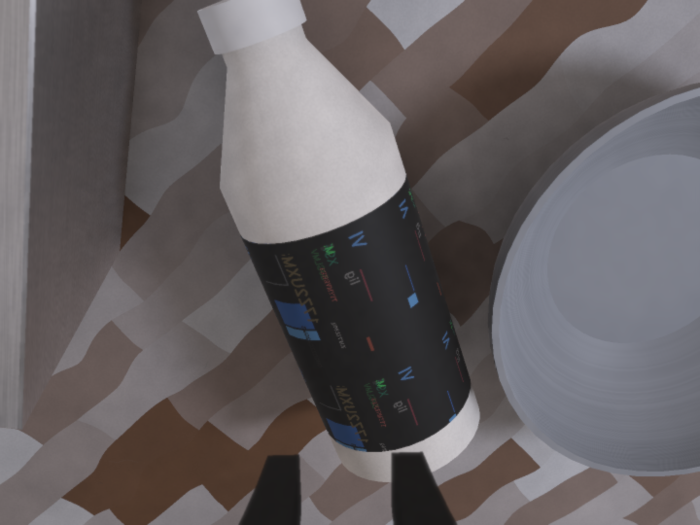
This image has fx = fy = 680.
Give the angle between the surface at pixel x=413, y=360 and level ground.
24°.
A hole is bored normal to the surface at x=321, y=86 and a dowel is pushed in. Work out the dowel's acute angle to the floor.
42°.
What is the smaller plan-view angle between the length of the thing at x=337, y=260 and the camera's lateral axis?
71°.
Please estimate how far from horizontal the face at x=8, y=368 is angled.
0°.
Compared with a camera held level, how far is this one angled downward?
65°.
